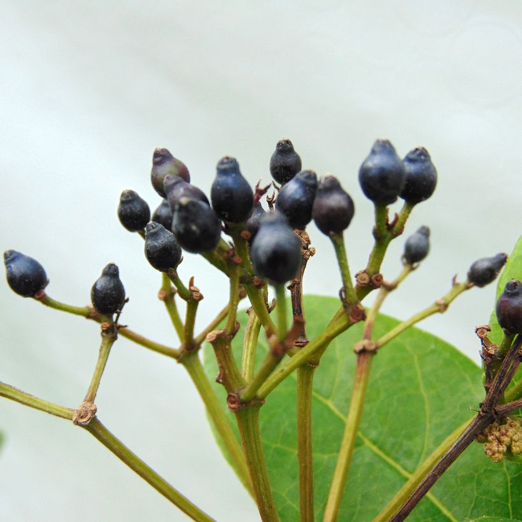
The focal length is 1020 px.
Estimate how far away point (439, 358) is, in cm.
16.7
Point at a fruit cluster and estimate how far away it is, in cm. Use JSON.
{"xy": [252, 218], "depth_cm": 11.2}
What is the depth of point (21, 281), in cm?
12.3
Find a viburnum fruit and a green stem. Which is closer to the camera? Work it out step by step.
Viburnum fruit: at (275, 249), depth ≈ 9.8 cm
Green stem: at (217, 416), depth ≈ 13.2 cm
Comparison: 9.8 < 13.2
Closer: viburnum fruit
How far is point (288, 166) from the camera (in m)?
0.123
